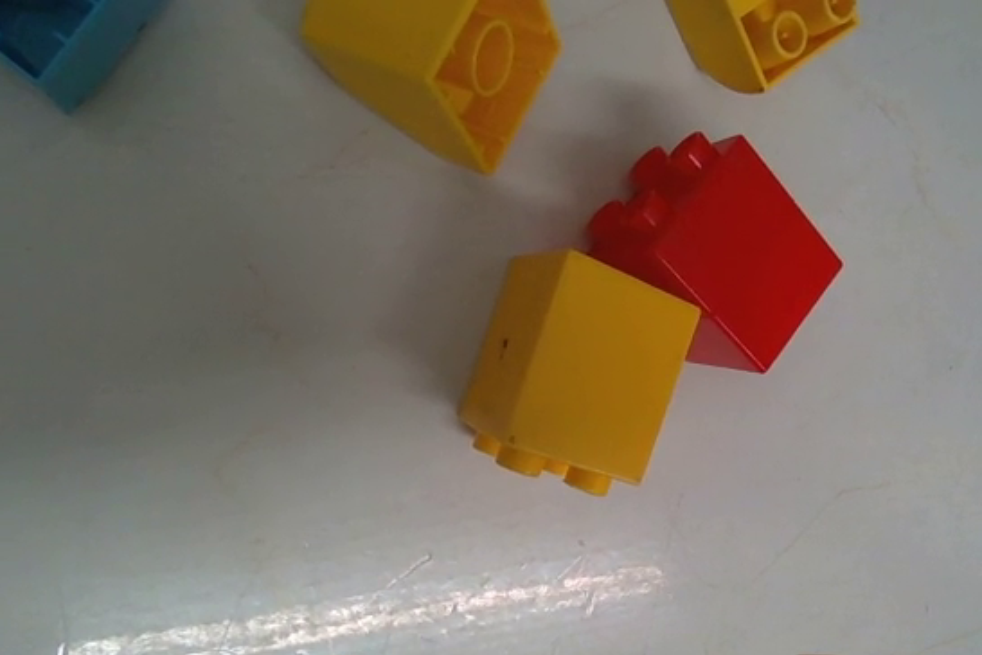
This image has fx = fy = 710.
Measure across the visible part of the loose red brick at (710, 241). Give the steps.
Physical size ≈ 5.1 cm
Edge pixels: (636, 164), (796, 330)
Size in pixels = sqrt((796 - 636)^2 + (330 - 164)^2) = 231 px
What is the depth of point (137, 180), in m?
0.126
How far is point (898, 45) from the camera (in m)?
0.190
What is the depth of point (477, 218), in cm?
15.2
